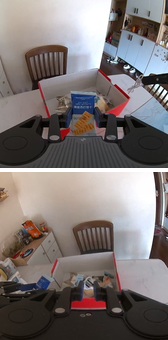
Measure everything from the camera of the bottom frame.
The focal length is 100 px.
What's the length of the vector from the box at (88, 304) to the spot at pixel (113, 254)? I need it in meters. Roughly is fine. About 0.23 m
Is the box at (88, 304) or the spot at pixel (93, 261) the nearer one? The box at (88, 304)
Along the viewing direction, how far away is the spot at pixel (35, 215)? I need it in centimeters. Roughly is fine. About 105 cm
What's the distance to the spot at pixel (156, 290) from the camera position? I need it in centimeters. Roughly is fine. About 31 cm
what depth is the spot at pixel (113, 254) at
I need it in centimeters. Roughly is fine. About 40 cm
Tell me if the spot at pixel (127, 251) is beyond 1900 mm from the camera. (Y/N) N
